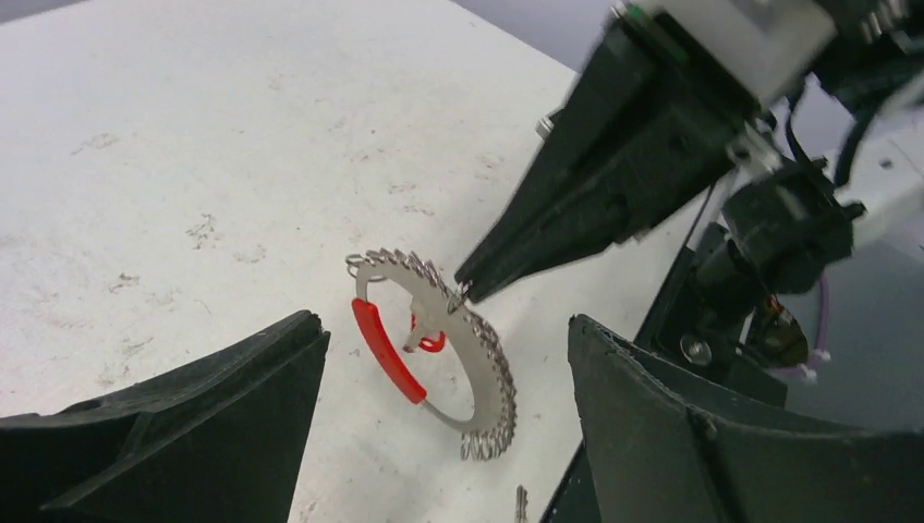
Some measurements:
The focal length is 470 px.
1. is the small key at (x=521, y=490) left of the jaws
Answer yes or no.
No.
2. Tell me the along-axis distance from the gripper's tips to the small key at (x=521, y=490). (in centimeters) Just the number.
0.7
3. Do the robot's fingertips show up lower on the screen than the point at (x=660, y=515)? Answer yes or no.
No.
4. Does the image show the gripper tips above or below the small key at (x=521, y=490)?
Above.
